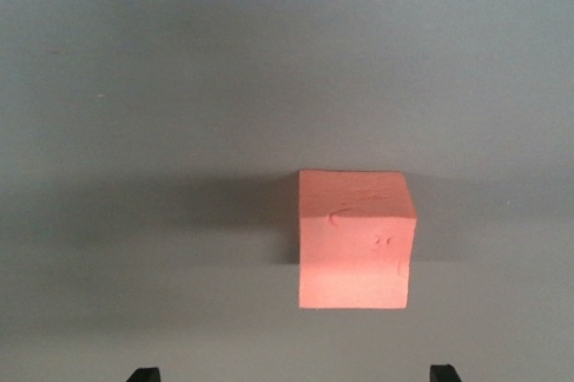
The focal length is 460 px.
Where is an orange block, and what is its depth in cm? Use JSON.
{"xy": [354, 239], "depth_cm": 24.3}
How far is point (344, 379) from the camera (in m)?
0.378
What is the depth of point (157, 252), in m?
0.310
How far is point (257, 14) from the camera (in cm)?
23.8
